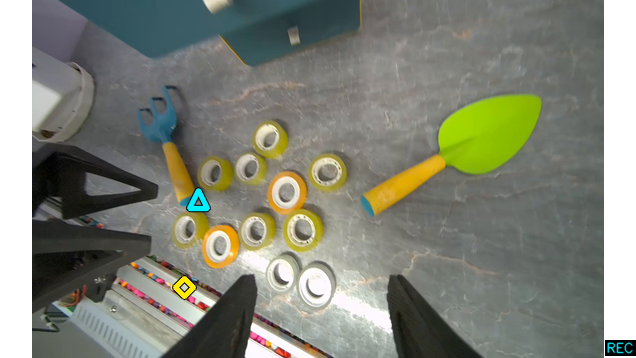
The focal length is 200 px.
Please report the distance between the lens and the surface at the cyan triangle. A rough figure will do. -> 31 centimetres
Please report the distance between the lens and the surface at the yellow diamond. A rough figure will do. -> 29 centimetres
